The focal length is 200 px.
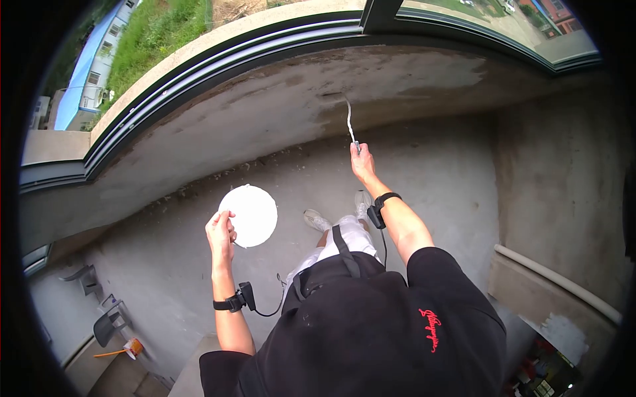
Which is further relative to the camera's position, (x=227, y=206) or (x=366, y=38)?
(x=227, y=206)

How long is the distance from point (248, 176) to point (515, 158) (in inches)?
84.05

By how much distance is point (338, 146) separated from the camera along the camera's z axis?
52.39 inches

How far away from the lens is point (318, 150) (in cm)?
134.0

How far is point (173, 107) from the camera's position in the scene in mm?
323

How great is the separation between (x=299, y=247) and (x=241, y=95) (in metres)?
1.153

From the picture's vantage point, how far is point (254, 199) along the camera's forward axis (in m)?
0.561

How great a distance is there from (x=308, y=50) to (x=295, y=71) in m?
0.085

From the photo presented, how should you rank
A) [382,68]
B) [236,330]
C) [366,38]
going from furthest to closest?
1. [382,68]
2. [236,330]
3. [366,38]

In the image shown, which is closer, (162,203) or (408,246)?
(408,246)

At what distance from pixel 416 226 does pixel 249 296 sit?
0.419 meters

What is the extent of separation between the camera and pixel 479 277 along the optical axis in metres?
1.675

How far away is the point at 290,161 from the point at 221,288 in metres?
1.100

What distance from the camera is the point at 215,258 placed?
0.398 metres

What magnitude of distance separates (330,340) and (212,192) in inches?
61.24

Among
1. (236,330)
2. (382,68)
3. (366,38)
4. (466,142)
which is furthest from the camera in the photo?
(466,142)

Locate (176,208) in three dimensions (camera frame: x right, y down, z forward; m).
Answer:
(-1.296, -0.015, 1.377)

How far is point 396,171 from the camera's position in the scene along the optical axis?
55.50 inches

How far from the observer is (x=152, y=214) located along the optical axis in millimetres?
1317

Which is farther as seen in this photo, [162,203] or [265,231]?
[162,203]

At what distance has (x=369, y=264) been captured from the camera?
56.4 cm

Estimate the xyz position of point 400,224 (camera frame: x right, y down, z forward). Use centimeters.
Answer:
(16.1, 3.3, 43.9)

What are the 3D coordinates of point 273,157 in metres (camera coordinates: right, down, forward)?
(-0.386, -0.365, 1.341)
